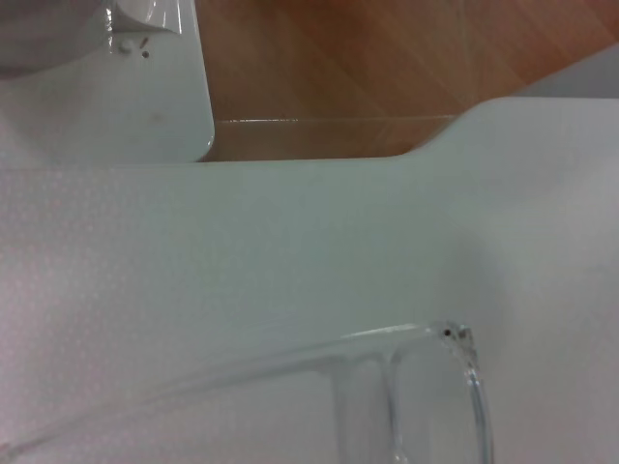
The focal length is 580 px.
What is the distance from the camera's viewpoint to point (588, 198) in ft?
0.792

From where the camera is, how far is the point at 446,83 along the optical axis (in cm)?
87.5

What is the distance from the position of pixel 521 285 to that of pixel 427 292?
42 millimetres

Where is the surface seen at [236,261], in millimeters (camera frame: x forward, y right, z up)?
(185, -25, -9)

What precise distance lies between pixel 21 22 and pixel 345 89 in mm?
446

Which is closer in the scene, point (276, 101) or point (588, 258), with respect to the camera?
point (588, 258)

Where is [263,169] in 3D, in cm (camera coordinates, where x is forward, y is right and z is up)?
(18.9, -1.7, 2.1)

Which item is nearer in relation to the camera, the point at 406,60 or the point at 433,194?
the point at 433,194

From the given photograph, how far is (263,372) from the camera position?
188 mm

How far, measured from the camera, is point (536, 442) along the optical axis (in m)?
0.229

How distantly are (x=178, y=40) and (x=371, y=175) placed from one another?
40.1 cm

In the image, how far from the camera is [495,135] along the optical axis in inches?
8.84

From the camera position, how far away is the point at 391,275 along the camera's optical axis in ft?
0.676

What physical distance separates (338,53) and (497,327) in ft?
2.115

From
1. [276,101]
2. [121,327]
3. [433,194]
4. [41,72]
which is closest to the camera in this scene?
[121,327]

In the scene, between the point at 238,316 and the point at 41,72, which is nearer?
the point at 238,316

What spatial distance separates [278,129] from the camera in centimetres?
75.6

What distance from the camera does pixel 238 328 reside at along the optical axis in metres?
0.185

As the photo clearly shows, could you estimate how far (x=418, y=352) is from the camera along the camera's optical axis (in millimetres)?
210

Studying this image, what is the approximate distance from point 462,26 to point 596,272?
2.421 feet

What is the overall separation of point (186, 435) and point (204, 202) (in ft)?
0.233

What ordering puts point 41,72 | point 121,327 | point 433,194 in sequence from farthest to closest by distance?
point 41,72, point 433,194, point 121,327

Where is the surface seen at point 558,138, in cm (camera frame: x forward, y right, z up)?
(23.6, 9.7, 3.8)
